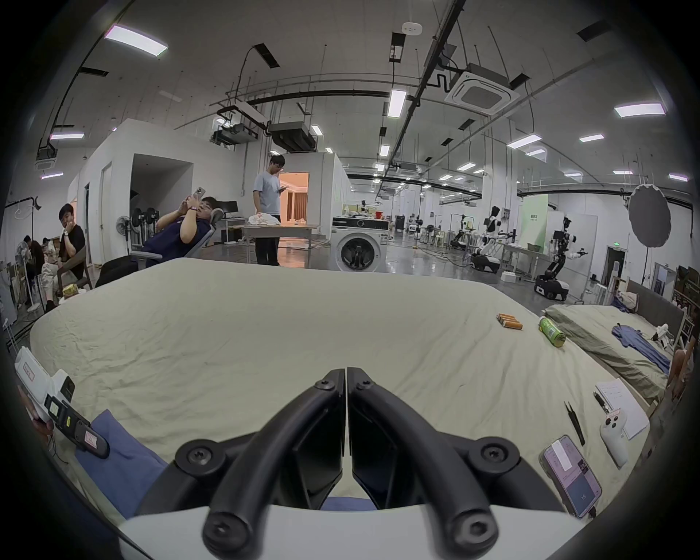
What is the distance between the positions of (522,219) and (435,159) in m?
5.05

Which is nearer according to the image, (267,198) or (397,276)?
(397,276)

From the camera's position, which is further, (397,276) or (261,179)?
(261,179)

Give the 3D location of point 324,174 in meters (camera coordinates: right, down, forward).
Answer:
(-0.871, -3.584, 6.391)

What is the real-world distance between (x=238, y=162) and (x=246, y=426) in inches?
303.07

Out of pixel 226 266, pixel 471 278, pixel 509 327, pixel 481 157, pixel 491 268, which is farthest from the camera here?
pixel 481 157

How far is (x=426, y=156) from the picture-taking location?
751.7 centimetres

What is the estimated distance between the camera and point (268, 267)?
41.53 inches

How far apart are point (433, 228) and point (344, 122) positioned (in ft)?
19.18

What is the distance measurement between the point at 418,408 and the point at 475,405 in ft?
0.35

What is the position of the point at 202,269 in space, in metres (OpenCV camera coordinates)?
(-0.784, -0.056, 0.919)

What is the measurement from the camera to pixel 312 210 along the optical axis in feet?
22.20

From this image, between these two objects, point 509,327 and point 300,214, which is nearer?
point 509,327

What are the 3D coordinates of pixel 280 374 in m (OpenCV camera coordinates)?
(-0.128, 0.173, 0.341)

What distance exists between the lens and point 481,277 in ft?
12.17

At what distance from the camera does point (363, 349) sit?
1.451 ft

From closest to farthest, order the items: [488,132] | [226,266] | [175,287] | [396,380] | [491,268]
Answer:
[396,380] → [175,287] → [226,266] → [491,268] → [488,132]

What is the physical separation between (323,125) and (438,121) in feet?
15.81

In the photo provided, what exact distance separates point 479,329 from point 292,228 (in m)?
1.95

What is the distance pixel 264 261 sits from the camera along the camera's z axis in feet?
9.07

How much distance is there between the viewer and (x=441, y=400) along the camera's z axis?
0.30 metres

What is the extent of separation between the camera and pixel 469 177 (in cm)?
698.2

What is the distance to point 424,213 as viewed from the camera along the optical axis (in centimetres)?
743.4
